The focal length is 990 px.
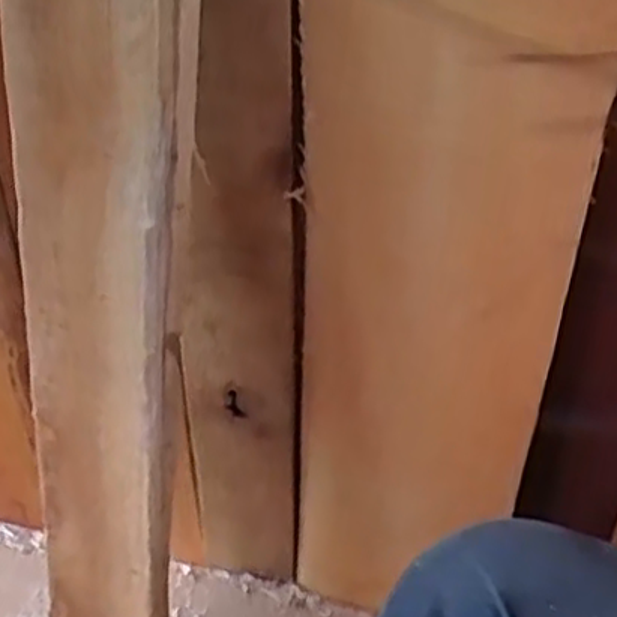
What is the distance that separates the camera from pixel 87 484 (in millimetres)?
433

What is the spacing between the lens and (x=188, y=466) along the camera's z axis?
58.4cm

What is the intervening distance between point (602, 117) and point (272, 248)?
152 mm

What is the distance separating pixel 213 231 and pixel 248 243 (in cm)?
1.7

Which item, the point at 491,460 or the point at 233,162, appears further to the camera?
the point at 491,460

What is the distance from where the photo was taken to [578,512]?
51.0cm

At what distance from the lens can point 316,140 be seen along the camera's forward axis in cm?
41.7

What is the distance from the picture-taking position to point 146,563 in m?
0.444

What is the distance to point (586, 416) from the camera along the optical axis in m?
0.476

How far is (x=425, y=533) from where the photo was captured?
1.824 ft

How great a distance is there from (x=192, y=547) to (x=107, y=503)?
22.0 cm

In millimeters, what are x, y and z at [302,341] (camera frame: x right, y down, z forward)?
(-3, 17, 497)

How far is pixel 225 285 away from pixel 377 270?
0.250ft

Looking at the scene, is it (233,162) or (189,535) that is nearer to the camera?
(233,162)

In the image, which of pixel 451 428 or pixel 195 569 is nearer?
pixel 451 428

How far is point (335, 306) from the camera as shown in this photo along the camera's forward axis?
0.469 m

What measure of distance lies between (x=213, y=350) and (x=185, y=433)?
0.077 meters

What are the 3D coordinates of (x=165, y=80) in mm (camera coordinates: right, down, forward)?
(-50, -79, 347)

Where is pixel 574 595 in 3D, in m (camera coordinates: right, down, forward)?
(0.107, 0.116, 0.405)

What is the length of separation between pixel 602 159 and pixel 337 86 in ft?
0.347

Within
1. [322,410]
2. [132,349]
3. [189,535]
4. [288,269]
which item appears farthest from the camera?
[189,535]

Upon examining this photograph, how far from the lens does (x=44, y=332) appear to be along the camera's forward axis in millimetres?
403

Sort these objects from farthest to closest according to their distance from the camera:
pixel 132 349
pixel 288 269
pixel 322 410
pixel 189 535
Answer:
pixel 189 535, pixel 322 410, pixel 288 269, pixel 132 349
